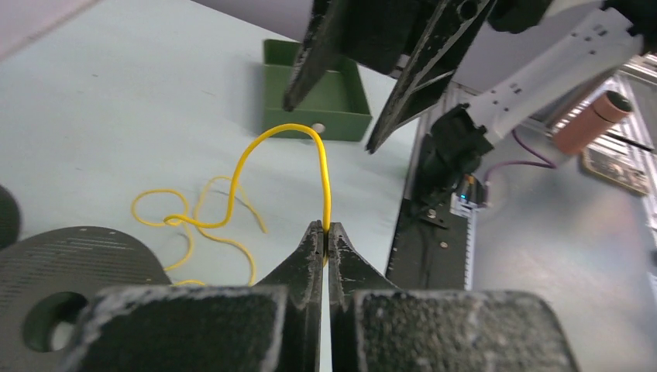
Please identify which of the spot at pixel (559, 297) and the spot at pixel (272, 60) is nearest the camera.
The spot at pixel (559, 297).

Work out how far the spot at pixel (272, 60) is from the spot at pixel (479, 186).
472 mm.

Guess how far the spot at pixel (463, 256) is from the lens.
525 mm.

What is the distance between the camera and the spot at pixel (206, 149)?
537 mm.

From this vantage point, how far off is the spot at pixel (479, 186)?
613 mm.

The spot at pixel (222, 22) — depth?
729 mm.

